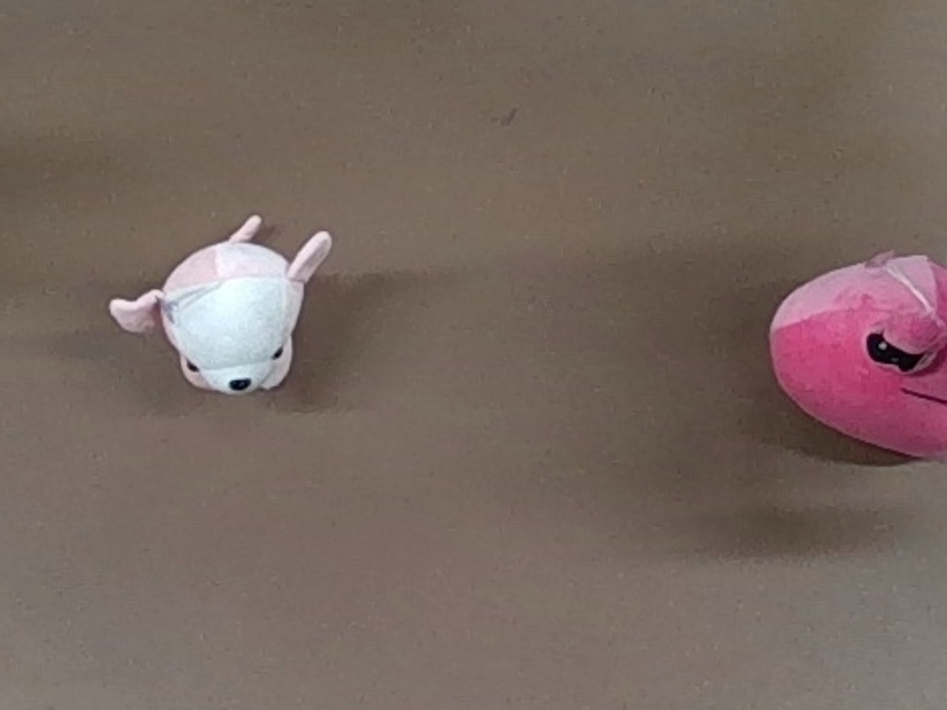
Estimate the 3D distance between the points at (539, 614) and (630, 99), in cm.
47.0
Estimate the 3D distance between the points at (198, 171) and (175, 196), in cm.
2.9
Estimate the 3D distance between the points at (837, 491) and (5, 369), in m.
0.695
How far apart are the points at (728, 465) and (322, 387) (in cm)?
33.8
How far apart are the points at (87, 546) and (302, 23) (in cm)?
51.3
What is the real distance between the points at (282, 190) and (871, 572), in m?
0.580
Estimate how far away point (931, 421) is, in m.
0.967
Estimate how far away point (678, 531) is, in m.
1.062
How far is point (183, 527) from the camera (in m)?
1.070
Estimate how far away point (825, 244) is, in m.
1.146
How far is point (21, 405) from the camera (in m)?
1.107
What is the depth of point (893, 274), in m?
0.983
